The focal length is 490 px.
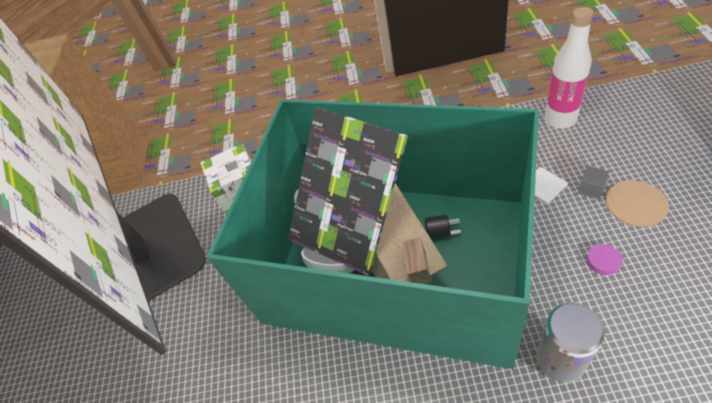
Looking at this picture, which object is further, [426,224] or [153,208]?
[153,208]

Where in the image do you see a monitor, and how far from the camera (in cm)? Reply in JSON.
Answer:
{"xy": [79, 206], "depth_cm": 66.4}

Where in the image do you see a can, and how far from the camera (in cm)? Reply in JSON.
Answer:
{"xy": [569, 342], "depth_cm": 59.0}

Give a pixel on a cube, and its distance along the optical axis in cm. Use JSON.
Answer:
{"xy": [594, 182], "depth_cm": 81.8}

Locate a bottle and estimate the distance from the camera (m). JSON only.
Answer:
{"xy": [570, 72], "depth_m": 0.842}

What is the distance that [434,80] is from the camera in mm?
2338

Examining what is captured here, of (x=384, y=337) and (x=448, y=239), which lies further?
(x=448, y=239)

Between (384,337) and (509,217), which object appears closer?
(384,337)

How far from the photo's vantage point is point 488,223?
84.6cm

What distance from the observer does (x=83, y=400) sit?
2.579 feet

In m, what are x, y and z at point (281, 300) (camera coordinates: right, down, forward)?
(-0.106, 0.141, 0.699)

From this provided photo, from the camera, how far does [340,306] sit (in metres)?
0.665

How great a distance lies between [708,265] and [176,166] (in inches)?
82.39

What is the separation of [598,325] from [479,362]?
0.181 metres

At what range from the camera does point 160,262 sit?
912 mm

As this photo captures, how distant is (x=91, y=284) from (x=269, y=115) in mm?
1921

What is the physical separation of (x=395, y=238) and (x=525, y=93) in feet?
5.585

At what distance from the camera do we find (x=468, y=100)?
2218 mm

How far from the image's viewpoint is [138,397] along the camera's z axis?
77.3 cm

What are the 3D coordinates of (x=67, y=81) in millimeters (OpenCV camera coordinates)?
(-1101, -460, 1867)

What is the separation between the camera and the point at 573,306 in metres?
0.614
